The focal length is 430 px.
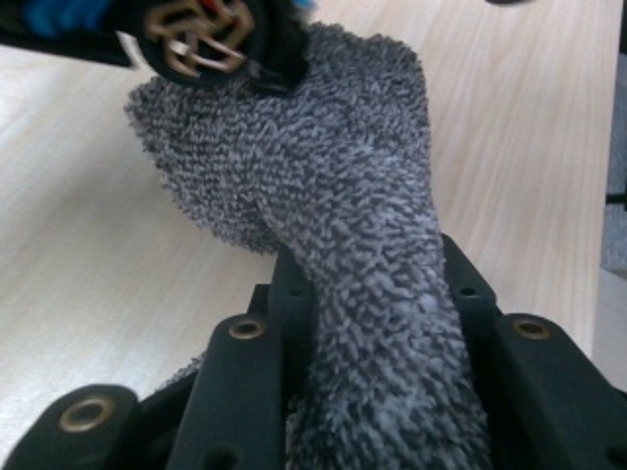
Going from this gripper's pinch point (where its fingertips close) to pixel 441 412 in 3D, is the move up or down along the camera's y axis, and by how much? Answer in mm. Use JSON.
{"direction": "down", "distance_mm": 18}

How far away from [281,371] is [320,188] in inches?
1.39

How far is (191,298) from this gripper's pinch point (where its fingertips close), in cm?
6.2

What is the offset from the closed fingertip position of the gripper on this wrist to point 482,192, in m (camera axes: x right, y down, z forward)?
(0.063, -0.026, 0.073)

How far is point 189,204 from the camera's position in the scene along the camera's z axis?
106 mm

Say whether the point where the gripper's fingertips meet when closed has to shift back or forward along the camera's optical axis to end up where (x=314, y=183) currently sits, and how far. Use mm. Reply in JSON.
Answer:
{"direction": "back", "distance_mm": 30}

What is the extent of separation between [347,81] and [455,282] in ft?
0.161

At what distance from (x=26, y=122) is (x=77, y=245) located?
0.055m

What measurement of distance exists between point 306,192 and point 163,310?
8.1 cm

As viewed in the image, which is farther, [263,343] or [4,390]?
[4,390]

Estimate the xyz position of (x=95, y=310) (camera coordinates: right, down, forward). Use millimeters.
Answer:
(-69, 24, 135)

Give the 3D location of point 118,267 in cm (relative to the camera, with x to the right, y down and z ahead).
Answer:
(-6.5, 1.1, 14.3)

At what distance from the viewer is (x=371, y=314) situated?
69 millimetres

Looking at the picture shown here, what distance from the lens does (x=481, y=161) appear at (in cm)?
19.4

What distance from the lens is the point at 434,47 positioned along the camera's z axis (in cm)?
22.2

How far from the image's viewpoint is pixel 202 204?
103mm

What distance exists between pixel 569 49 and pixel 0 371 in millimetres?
309

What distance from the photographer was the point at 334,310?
2.85 inches

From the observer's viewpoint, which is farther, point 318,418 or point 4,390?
point 4,390

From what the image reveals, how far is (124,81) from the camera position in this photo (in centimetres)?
17.5

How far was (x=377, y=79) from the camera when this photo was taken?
96mm

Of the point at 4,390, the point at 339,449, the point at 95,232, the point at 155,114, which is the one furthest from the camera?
the point at 95,232

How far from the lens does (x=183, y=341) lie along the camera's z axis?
137 mm

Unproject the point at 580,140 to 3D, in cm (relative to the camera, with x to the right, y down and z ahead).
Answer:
(13.7, -4.9, 21.4)

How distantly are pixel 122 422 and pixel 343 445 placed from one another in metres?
0.031

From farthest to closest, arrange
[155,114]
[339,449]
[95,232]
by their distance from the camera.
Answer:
1. [95,232]
2. [155,114]
3. [339,449]

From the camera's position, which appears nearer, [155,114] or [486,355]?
[486,355]
